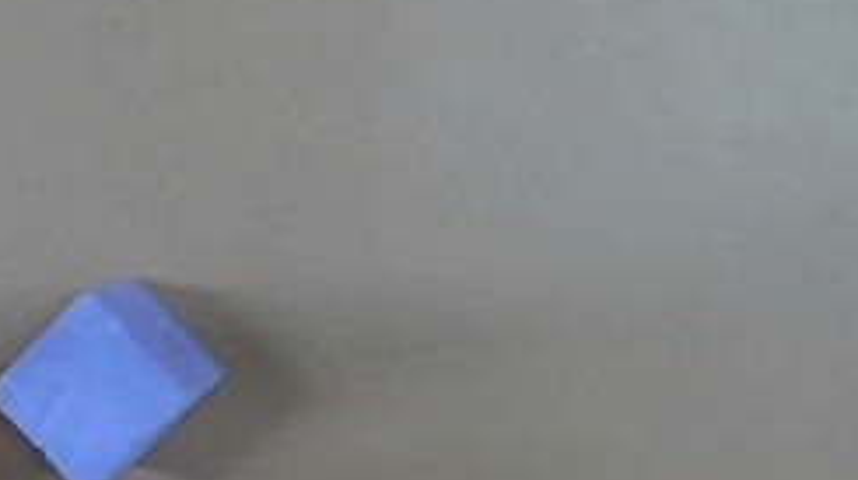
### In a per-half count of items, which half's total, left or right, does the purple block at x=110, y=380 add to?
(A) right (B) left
B

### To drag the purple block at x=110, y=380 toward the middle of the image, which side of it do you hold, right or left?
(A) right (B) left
A

